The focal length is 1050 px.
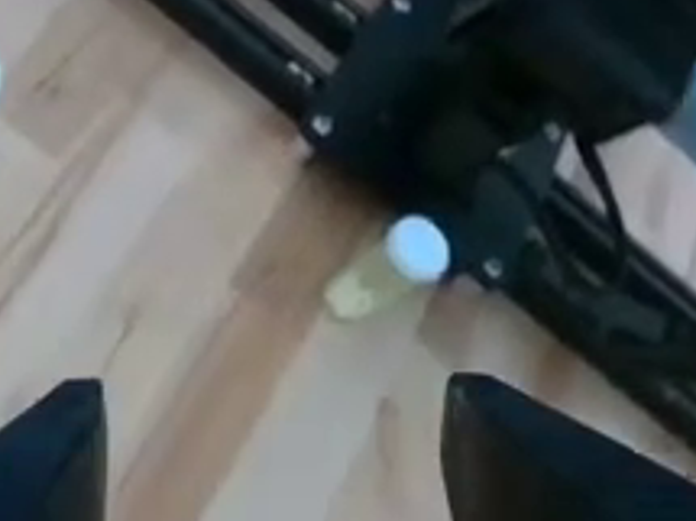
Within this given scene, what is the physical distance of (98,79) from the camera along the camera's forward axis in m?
0.459

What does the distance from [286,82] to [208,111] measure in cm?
4.2

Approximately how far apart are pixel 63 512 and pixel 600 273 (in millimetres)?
512

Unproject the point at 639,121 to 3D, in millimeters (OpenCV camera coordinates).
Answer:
(116, -57, 453)

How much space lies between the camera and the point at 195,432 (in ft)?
1.365

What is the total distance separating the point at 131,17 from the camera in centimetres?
48.4

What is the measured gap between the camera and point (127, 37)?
479 mm

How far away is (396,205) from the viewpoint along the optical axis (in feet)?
1.676

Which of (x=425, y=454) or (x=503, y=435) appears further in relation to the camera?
(x=425, y=454)

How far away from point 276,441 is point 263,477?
1.7cm

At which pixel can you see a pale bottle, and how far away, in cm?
[406, 260], 43.5 cm

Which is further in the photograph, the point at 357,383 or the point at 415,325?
the point at 415,325

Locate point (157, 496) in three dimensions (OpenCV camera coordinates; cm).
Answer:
(-7.4, 9.0, 39.6)

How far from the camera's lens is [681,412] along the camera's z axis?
562mm

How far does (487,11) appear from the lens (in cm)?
44.8

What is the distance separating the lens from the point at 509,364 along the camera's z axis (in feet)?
1.732

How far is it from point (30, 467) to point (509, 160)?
0.470m
